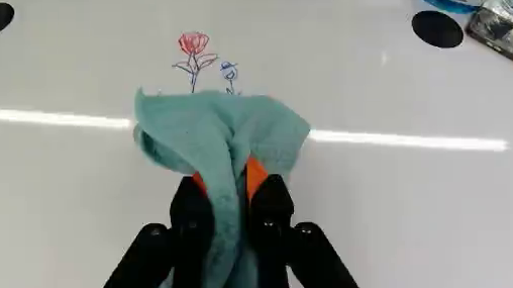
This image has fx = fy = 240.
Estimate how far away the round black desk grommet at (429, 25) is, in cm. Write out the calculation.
Real span ≈ 9.1 cm
Endpoints: (413, 17), (461, 41)
Apparent span = √((461 - 413)² + (41 - 17)²) = 54 px
Depth = focal length · real span / apparent span = 240 · 9.1 / 54 = 40.4 cm
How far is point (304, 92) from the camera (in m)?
0.380
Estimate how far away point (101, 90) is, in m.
0.383
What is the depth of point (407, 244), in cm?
29.1
